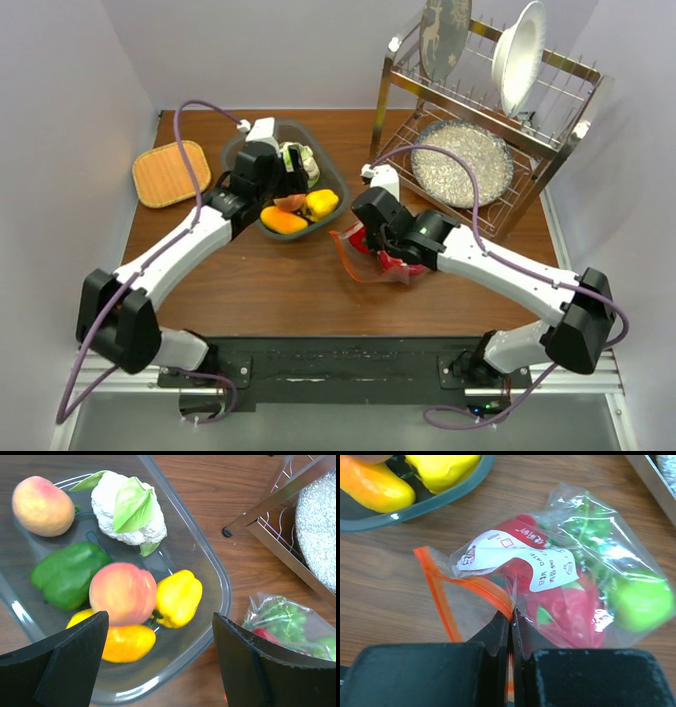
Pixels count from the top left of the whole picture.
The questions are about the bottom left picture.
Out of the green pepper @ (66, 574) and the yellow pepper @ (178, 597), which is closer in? The green pepper
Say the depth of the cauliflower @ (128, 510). About 22.7 centimeters
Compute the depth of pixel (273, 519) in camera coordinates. About 42.3 centimeters
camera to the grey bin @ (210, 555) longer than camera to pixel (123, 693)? Yes
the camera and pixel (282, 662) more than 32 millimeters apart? Yes
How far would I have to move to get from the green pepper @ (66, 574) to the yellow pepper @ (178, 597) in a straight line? About 14.6 centimeters
